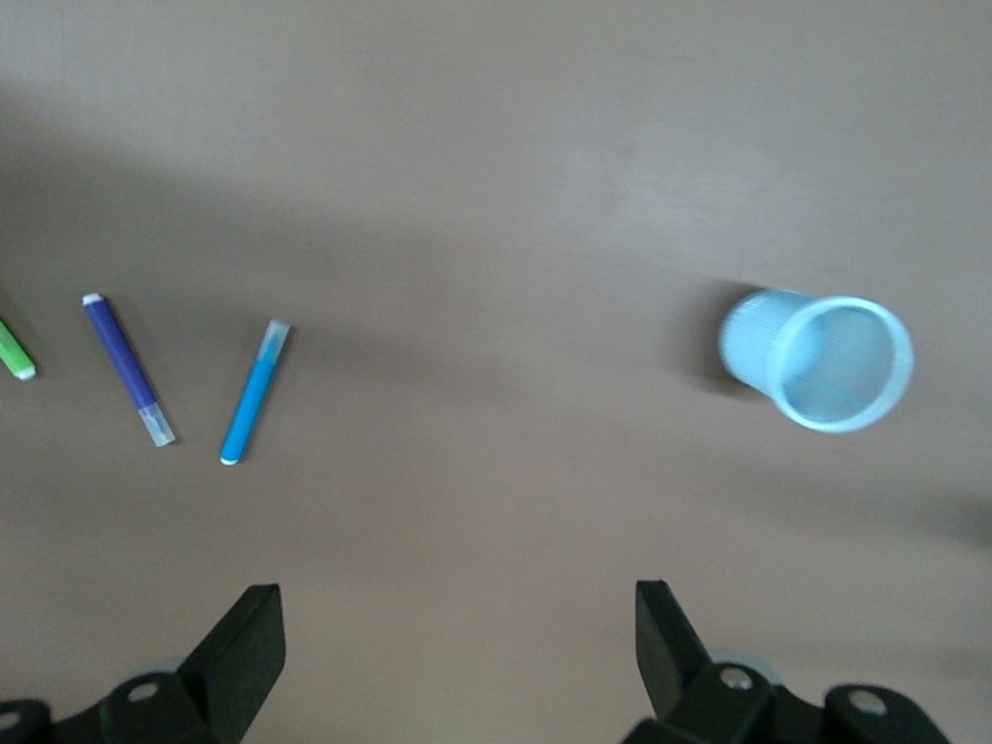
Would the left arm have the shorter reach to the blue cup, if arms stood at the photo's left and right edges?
No
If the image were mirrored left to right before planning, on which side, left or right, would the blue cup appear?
Left
